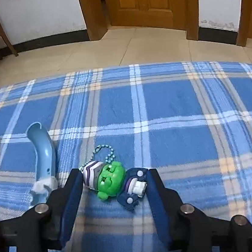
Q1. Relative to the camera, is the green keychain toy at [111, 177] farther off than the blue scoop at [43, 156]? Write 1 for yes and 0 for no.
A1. 0

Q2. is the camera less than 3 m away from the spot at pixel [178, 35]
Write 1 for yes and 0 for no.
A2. 1

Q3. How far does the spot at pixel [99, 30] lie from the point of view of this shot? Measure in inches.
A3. 61.7

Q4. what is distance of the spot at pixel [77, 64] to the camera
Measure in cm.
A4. 136.3

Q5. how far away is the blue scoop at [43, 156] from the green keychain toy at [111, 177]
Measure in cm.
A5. 7.2

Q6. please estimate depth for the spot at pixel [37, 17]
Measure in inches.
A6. 57.8

